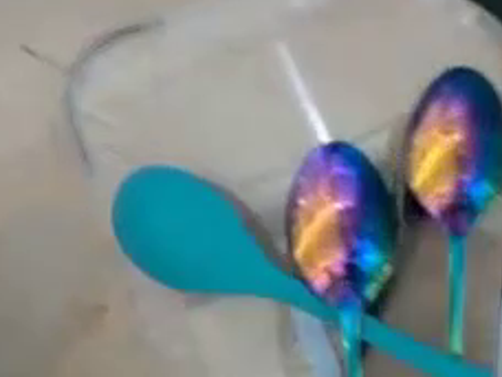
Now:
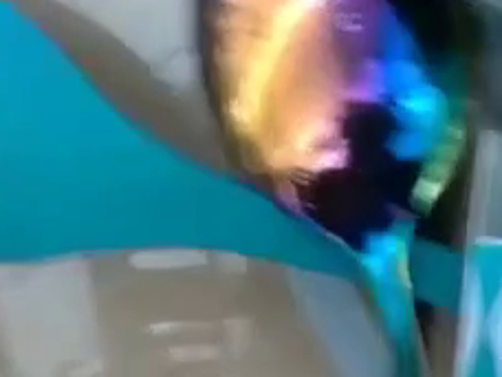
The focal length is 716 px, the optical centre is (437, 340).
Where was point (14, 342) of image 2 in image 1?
[165, 342]
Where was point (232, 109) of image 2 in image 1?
[295, 250]
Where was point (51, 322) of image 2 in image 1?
[185, 334]
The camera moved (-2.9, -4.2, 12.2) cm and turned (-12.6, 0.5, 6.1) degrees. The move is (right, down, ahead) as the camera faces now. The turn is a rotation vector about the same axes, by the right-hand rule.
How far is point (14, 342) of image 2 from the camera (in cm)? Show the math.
In image 1: (165, 342)
Lens distortion: small
Corrected for the turn = (165, 342) rotated by (12.6, -0.5, -6.1) degrees = (146, 212)
Parallax in x = 146 − 14 = 132 px
Pixels from centre = 146 − 437 = -291 px
Depth = (focal length × move right − pixels from centre × move ahead) ÷ parallax = (716 × (-2.9) − (-291) × 12.2) ÷ 132 = (-2076.4 − (-3550.2)) ÷ 132 = 1473.8 ÷ 132 = 11.2 cm
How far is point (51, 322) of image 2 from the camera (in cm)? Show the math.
In image 1: (185, 334)
Lens distortion: small
Corrected for the turn = (185, 334) rotated by (12.6, -0.5, -6.1) degrees = (165, 202)
Parallax in y = 202 − 322 = -120 px
Pixels from centre = 202 − 340 = -138 px
Depth = (focal length × move down − pixels from centre × move ahead) ÷ parallax = (716 × (-4.2) − (-138) × 12.2) ÷ (-120) = (-3007.2 − (-1683.6)) ÷ (-120) = -1323.6 ÷ (-120) = 11.0 cm
